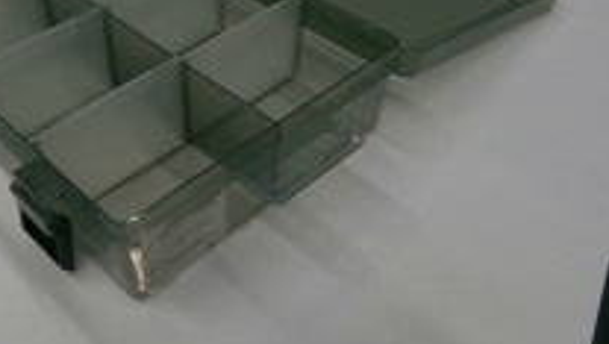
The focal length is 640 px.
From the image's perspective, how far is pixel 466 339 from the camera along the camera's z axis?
205 mm

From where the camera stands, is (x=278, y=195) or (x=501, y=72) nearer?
(x=278, y=195)

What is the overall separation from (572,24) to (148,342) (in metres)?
0.257

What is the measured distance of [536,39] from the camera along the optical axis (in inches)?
12.80

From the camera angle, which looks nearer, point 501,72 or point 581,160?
point 581,160

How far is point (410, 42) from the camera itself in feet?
1.024

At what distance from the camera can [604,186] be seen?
0.257m

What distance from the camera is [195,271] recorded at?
0.214 metres

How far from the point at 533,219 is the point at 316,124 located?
0.088 metres

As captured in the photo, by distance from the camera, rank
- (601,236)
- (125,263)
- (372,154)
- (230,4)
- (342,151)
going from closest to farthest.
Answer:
(125,263) → (342,151) → (601,236) → (372,154) → (230,4)

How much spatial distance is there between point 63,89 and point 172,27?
58mm

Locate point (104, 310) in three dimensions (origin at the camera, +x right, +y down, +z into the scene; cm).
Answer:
(-6.5, 4.5, 20.0)

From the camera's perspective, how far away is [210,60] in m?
0.241

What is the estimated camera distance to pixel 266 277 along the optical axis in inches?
8.47

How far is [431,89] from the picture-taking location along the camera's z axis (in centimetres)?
29.3

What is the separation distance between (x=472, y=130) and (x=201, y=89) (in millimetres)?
115

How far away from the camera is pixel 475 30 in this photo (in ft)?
0.995

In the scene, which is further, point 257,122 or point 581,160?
point 581,160

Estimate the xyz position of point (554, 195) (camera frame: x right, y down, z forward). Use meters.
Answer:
(0.091, 0.009, 0.253)

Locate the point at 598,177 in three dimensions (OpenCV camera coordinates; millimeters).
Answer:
(109, 3, 261)

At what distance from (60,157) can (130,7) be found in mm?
83

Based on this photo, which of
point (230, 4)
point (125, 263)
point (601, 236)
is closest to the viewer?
point (125, 263)

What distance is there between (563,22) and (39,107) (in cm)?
25.0
